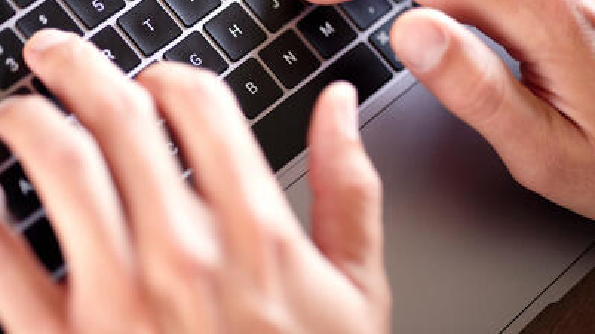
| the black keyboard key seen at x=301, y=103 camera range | 36.6 cm |
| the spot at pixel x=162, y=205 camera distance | 29.6 cm |
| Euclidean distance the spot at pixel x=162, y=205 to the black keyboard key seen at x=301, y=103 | 8.5 cm |
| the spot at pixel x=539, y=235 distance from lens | 37.0 cm |
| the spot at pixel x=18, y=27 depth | 35.5 cm |
